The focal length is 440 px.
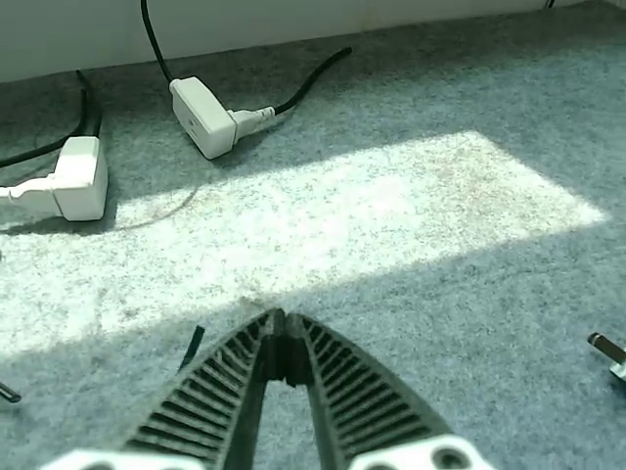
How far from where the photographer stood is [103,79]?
1.227 feet

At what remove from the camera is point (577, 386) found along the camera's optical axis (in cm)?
19.5

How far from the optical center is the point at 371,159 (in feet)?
0.983

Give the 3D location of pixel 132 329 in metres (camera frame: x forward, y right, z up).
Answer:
(0.214, -0.092, -0.045)

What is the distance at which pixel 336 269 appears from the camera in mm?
237

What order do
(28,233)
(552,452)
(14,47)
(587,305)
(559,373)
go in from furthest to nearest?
(14,47), (28,233), (587,305), (559,373), (552,452)

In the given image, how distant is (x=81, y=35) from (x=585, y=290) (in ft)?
1.351

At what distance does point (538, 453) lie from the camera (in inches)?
6.95

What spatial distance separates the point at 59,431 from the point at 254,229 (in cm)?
13.3

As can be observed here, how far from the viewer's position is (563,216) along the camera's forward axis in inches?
10.38

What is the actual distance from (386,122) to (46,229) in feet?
0.775

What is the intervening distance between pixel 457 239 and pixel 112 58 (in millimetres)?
332

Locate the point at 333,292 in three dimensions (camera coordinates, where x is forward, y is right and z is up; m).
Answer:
(0.228, 0.005, -0.029)

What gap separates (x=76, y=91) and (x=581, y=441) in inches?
16.07

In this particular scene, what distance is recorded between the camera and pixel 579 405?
0.189m

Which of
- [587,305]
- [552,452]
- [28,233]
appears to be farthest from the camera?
[28,233]

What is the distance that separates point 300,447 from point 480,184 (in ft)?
0.632

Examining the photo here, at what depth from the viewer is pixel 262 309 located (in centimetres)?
22.0

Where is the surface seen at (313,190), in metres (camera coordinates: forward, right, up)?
(0.281, -0.006, 0.029)

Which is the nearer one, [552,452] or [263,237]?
[552,452]

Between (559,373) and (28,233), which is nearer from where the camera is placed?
(559,373)

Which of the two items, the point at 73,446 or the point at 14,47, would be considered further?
the point at 14,47

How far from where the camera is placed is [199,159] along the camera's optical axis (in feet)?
0.993
